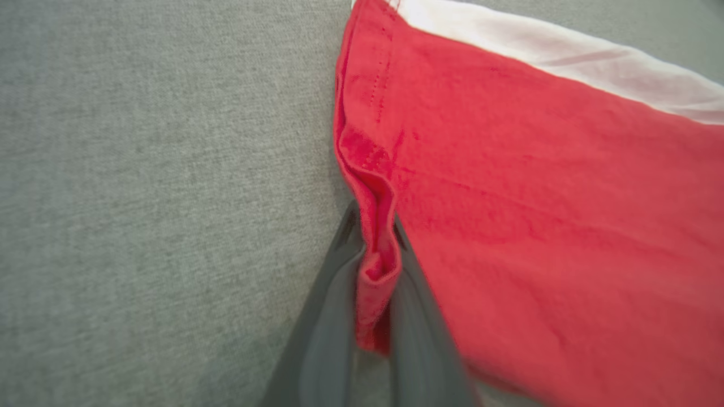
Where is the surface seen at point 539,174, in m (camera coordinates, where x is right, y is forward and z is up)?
(0.074, 0.114, 0.008)

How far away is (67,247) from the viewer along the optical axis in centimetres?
7.4

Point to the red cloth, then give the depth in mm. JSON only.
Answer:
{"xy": [537, 215], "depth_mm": 108}

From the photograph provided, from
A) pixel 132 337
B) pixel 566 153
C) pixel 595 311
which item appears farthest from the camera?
pixel 566 153

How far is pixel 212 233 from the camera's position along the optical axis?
84 mm

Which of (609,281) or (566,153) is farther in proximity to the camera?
(566,153)

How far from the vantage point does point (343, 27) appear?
0.432 feet

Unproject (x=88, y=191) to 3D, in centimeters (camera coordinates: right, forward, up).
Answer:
(-8.3, 8.1, 0.1)

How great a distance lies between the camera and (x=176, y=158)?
90 mm

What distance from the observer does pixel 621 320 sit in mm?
95

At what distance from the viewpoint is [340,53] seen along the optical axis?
0.124 m

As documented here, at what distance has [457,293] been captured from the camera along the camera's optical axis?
0.089 meters

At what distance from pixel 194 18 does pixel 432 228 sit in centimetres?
13.2

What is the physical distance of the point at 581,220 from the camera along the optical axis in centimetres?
11.0

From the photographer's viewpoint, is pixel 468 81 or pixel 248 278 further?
pixel 468 81

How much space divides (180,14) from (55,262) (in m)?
0.106

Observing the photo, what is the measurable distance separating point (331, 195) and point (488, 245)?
59 mm

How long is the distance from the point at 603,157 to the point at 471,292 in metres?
0.097
